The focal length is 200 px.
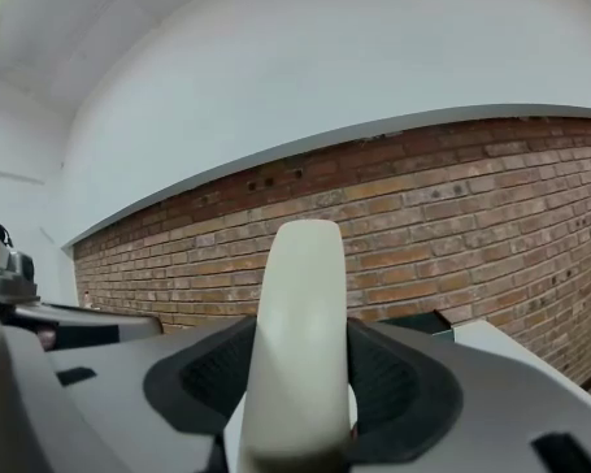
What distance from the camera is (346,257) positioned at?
25.61 inches

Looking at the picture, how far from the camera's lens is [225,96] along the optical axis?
0.632m

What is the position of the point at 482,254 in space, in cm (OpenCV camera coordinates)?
(62.9, 7.0, 51.0)

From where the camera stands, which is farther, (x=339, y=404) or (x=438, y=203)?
(x=438, y=203)

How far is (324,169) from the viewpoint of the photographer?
0.678 meters

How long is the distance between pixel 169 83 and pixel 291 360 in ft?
3.908

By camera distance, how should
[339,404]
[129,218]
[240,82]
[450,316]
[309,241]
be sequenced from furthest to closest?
[129,218]
[240,82]
[450,316]
[309,241]
[339,404]

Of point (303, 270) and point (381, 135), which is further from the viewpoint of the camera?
point (381, 135)

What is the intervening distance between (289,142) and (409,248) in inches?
20.43

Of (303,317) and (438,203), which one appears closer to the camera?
(303,317)

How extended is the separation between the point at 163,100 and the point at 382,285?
1.239m

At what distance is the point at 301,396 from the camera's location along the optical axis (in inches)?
2.99

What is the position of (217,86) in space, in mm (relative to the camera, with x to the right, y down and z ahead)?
(-322, -604, 642)

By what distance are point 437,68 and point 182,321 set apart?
1.485 meters

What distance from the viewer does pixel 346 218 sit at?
0.654 m

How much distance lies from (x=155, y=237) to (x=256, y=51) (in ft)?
3.366

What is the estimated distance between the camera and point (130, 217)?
1.033 meters

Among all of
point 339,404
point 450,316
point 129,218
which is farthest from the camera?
point 129,218

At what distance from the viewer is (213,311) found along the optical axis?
81.0cm

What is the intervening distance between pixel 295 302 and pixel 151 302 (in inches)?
48.39

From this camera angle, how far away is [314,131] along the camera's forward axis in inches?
21.40

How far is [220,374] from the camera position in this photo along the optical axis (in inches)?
2.62

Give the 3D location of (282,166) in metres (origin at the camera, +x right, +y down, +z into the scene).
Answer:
(-0.051, -0.267, 0.725)
